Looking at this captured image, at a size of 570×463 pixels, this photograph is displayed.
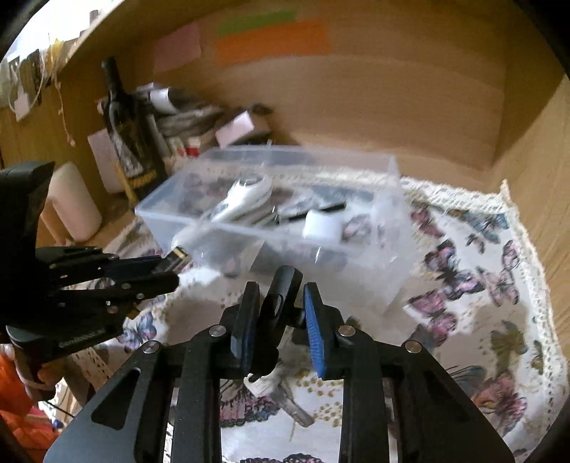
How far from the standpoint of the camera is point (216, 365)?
0.066 m

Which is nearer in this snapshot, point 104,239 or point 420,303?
point 420,303

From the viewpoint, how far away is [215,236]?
17.5 cm

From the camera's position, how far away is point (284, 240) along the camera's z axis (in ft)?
0.486

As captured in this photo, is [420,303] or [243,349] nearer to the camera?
[243,349]

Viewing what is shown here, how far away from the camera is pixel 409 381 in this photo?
5.1cm

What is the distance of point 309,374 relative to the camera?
14.2 centimetres

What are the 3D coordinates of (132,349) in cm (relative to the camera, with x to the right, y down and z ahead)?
(-14.4, 11.1, 16.0)

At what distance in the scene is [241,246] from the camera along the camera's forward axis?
0.563 ft

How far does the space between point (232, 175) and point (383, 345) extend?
32.8 centimetres

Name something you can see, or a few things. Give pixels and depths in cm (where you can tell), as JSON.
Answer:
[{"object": "black key fob", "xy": [280, 303], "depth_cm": 11.4}, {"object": "dark wine bottle", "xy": [125, 132], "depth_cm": 25.7}, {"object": "white bottle", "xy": [75, 203]}, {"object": "butterfly-print cloth", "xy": [463, 271], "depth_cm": 17.9}, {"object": "white cap", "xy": [321, 224], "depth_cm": 19.9}]

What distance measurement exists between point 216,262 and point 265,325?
117 mm

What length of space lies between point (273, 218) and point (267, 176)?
6.3 centimetres

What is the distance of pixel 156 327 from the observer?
0.179 meters

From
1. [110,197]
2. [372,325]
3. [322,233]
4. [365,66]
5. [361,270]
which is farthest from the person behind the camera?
[110,197]

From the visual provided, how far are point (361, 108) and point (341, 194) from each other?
6.30 inches

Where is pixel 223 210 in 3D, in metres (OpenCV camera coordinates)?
(-0.068, -0.032, 0.264)

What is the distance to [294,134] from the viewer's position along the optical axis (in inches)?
14.79
